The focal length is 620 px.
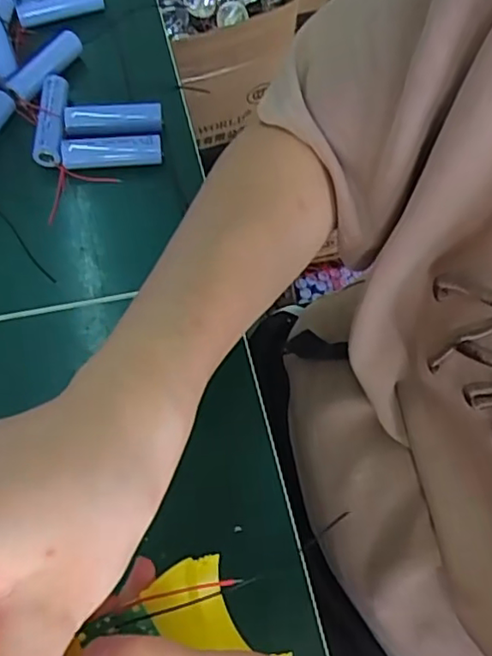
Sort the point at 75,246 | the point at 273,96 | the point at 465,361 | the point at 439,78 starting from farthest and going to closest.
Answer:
the point at 75,246 → the point at 273,96 → the point at 465,361 → the point at 439,78

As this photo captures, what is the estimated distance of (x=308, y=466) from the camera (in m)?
0.429

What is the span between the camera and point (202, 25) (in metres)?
0.872

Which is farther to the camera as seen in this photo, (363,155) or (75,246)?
(75,246)

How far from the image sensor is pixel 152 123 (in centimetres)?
42.3

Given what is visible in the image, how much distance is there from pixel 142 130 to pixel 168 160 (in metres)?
0.026

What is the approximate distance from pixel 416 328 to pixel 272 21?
685 mm

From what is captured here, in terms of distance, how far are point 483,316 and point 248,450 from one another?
18.5cm

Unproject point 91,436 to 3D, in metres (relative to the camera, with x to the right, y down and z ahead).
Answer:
(-0.046, 0.033, 0.180)

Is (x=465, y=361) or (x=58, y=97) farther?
(x=58, y=97)

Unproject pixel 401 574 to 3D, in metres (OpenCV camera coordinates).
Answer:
(0.088, 0.140, 0.347)

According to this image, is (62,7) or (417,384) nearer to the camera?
(417,384)

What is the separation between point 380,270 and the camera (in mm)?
302

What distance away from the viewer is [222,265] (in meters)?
0.256

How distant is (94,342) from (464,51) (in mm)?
242

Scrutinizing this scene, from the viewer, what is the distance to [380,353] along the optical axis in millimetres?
341

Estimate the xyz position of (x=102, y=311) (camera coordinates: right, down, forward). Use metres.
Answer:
(-0.088, -0.010, 0.372)

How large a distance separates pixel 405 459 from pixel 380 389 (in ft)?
0.149

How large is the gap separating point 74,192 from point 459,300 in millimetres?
258

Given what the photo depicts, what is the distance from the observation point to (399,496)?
0.360 meters

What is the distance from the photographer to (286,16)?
2.873 feet

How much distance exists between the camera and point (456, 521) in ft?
1.071

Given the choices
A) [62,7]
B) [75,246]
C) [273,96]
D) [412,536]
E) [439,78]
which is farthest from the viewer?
[62,7]
